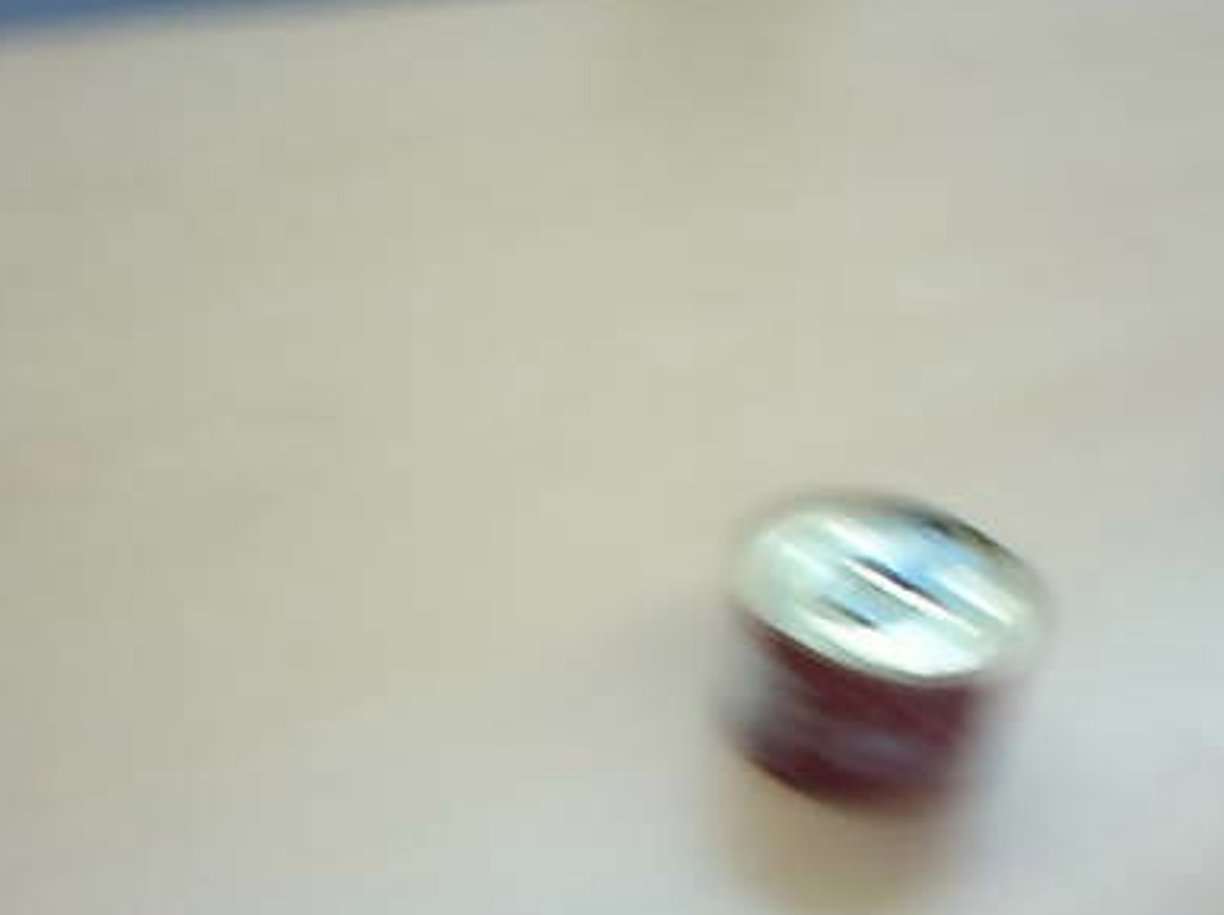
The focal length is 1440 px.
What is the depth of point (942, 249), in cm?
48.9
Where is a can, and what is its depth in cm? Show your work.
Location: (885, 621)
Opposite edges: (884, 797), (890, 501)
Span in pixels = √((890 - 884)² + (797 - 501)²) = 296 px
Real span ≈ 5.9 cm
Distance = focal length × real span / span in pixels = 1440 × 5.9 / 296 = 28.7 cm
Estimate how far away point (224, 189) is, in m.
0.518
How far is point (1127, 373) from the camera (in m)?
0.421
